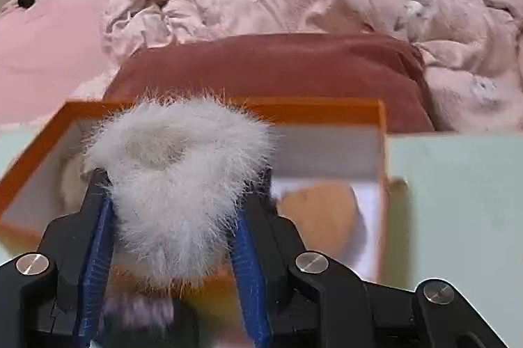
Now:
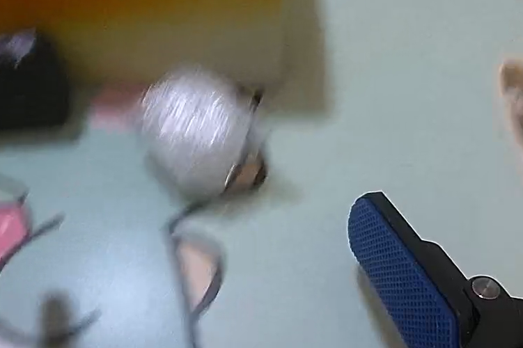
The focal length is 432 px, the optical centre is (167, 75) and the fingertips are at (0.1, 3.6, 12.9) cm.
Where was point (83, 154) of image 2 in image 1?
out of view
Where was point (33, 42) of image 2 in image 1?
[172, 310]
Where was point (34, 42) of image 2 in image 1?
[173, 310]
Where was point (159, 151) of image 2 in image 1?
out of view
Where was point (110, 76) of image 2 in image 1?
[233, 321]
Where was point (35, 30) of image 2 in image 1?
[174, 298]
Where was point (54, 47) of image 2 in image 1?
[187, 298]
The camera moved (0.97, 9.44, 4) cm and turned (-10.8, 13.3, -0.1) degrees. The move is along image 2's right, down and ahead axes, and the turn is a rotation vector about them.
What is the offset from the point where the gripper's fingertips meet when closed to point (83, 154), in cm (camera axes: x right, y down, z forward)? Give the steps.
Same point in image 1: out of view, so can't triangulate
Depth by eye ~ 17.4 cm
Right of the camera ~ -3.5 cm
Down from the camera ~ 3.3 cm
From the fingertips = (right, down, depth) - fingertips = (-3.5, 3.3, 17.4) - (0.1, 3.6, 12.9) = (-3.6, -0.3, 4.5) cm
Between the fingers? no
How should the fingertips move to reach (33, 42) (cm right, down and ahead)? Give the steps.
Same point in image 1: (172, 310)
Lens distortion: too large to triangulate
Depth by eye ~ 16.7 cm
Right of the camera = (x - centre x) * depth / focal length = (33 - 167) * 16.7 / 432 = -5.2 cm
Down from the camera = (y - centre y) * depth / focal length = (42 - 75) * 16.7 / 432 = -1.3 cm
From the fingertips = (right, down, depth) - fingertips = (-5.2, -1.3, 16.7) - (0.1, 3.6, 12.9) = (-5.3, -4.9, 3.8) cm
Between the fingers? no
